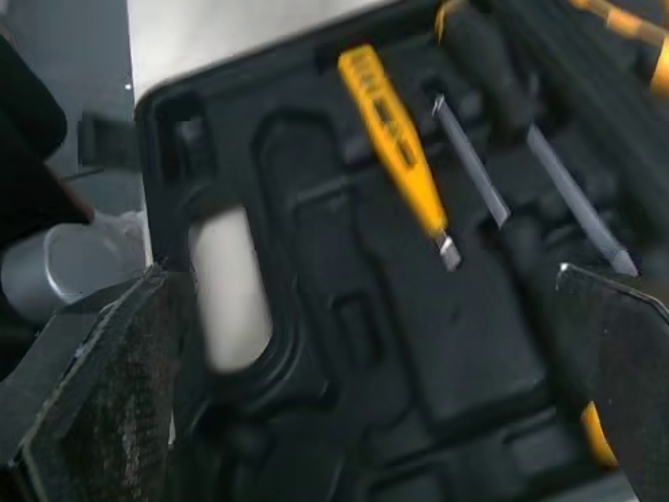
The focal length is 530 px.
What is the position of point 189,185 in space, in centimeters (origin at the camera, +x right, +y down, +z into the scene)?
(-6.3, -2.9, 22.8)

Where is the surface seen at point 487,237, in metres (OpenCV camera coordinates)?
(0.057, -0.005, 0.195)

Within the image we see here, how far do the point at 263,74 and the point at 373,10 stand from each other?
0.207ft

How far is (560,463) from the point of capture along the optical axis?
0.530 ft

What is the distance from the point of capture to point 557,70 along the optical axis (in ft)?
0.70

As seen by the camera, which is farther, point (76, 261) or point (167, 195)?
point (76, 261)

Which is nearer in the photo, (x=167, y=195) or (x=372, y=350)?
(x=372, y=350)

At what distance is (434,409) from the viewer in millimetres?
170

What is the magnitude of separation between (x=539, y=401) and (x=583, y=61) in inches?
5.49

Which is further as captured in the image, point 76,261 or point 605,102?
point 76,261

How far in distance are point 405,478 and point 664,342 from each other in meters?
0.12

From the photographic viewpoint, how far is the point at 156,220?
0.723ft

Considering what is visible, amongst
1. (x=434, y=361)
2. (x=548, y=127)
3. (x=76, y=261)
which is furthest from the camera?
(x=76, y=261)

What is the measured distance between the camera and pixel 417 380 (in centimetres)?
17.6

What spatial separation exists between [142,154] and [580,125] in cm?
18.7

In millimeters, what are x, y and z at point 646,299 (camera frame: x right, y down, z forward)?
(44, 7, 73)

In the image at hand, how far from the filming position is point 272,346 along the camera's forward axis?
7.35 inches

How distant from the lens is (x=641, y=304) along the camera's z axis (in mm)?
74

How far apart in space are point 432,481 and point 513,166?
119mm

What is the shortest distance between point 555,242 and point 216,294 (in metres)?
0.13

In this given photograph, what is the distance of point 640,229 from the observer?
0.602ft

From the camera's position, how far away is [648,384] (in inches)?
2.87

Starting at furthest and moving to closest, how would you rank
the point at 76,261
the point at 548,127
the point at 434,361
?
the point at 76,261 > the point at 548,127 > the point at 434,361
